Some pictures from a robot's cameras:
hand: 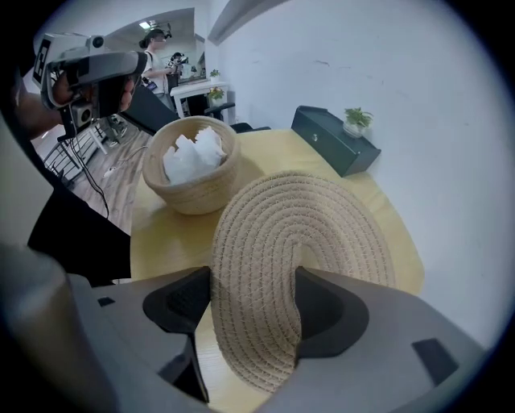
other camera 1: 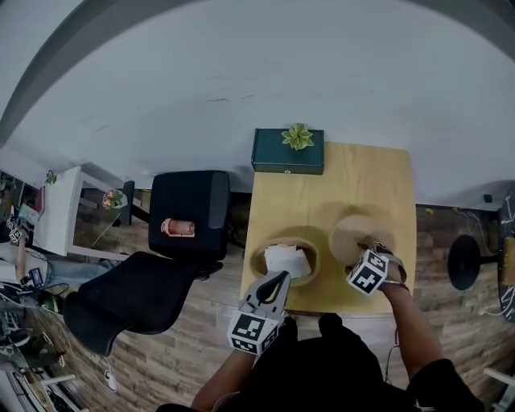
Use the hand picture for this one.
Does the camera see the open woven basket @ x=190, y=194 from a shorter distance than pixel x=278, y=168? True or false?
true
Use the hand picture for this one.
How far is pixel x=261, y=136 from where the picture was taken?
32.6 centimeters
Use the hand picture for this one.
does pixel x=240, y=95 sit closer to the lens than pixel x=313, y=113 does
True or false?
false
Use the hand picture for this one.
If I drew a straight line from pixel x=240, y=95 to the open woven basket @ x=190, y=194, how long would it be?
129.8 centimeters
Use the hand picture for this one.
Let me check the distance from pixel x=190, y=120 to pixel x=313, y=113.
35.0 centimeters
